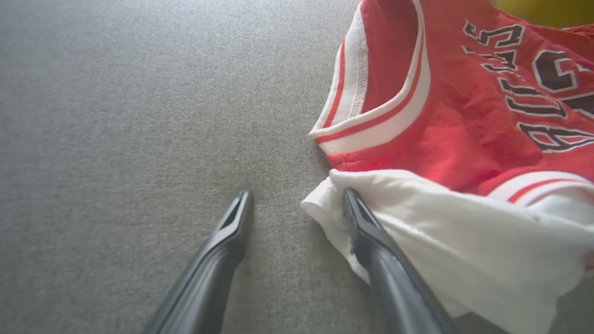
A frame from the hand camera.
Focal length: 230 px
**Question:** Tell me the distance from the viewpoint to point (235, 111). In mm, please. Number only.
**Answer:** 121

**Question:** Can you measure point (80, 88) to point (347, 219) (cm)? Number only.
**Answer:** 15.1

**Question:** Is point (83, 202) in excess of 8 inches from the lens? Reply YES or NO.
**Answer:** NO

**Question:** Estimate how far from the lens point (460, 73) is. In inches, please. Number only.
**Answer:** 6.0

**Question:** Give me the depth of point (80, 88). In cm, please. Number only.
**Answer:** 11.6

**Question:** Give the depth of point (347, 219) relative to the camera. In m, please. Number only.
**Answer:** 0.092

